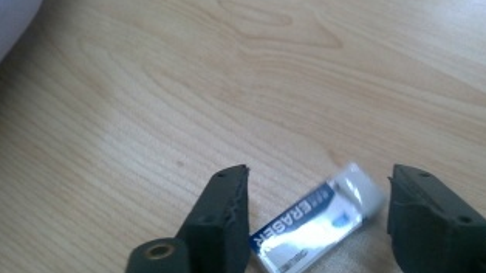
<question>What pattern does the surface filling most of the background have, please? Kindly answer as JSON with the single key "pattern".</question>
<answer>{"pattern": "wood grain"}</answer>
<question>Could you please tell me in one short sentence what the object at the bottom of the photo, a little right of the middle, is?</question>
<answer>It is an eraser in a printed sleeve.</answer>
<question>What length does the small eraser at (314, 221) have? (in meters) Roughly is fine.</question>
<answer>0.04 m</answer>
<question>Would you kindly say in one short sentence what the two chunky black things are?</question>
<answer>They are the fingers of the gripper.</answer>
